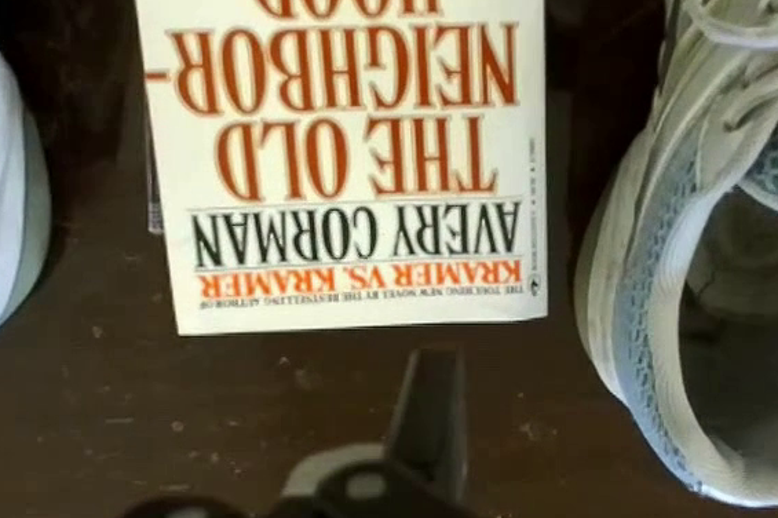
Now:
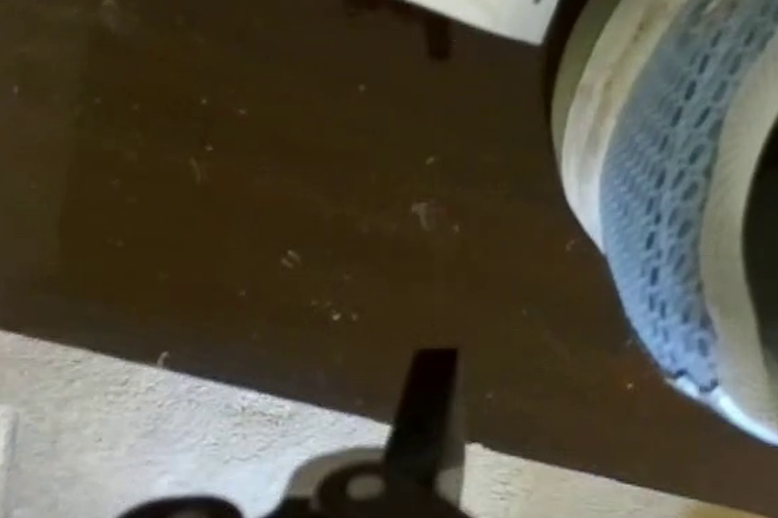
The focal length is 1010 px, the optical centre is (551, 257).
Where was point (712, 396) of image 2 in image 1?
[705, 490]
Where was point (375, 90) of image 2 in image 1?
[471, 365]
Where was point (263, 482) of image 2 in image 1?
out of view
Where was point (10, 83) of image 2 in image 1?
[259, 440]
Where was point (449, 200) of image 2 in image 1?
[543, 416]
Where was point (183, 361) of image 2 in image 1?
out of view
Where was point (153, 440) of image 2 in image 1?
out of view
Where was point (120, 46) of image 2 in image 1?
[314, 395]
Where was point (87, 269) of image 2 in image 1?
out of view
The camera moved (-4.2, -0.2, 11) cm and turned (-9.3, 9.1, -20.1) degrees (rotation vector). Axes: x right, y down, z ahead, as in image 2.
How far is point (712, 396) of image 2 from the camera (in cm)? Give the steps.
Match in image 1: (705, 490)
Lens distortion: small
With the camera's turn undone = (705, 490) rotated by (9.3, -9.1, 20.1) degrees = (486, 334)
Disparity in x = 486 - 712 = -226 px
Pixels from centre = 486 - 551 = -65 px
Depth = (focal length * move right - pixels from centre * move ahead) / disparity = (1010 * (-4.2) - (-65) * 11) / (-226) = (-4242 - (-715)) / (-226) = -3527 / (-226) = 15.6 cm
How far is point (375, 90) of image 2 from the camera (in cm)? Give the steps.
Match in image 1: (471, 365)
Lens distortion: small
With the camera's turn undone = (471, 365) rotated by (9.3, -9.1, 20.1) degrees = (305, 141)
Disparity in x = 305 - 375 = -70 px
Pixels from centre = 305 - 551 = -246 px
Depth = (focal length * move right - pixels from centre * move ahead) / disparity = (1010 * (-4.2) - (-246) * 11) / (-70) = (-4242 - (-2706)) / (-70) = -1536 / (-70) = 21.9 cm
